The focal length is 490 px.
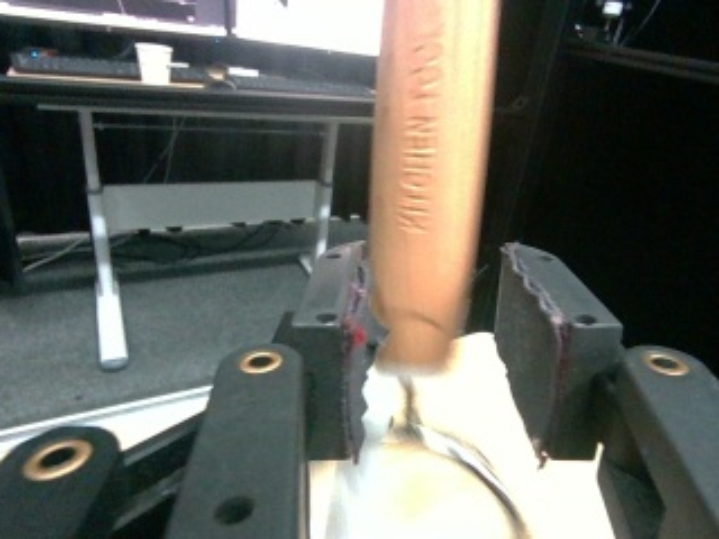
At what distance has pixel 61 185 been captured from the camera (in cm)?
180.4

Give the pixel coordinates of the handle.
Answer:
(432, 180)

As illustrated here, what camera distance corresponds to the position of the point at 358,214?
2.27 metres

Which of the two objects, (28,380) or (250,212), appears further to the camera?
(250,212)

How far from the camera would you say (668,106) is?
1.06 metres

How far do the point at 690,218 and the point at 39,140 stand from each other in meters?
1.96

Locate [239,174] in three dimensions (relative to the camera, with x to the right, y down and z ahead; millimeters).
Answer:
(-438, -350, 1817)

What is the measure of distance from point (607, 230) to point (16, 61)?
4.742 ft

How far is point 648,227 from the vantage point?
1.13m

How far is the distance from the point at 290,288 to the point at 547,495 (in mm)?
1395

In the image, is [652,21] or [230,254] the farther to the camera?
[230,254]

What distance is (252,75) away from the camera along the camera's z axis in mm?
1404

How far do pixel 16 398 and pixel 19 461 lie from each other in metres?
1.41

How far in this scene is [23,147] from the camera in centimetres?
169.7

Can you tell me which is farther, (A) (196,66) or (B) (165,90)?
(A) (196,66)

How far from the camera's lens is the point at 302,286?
1.79 meters

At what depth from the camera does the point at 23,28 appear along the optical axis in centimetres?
132.9

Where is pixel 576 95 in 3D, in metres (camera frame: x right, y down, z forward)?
(0.586, -0.471, 1.280)
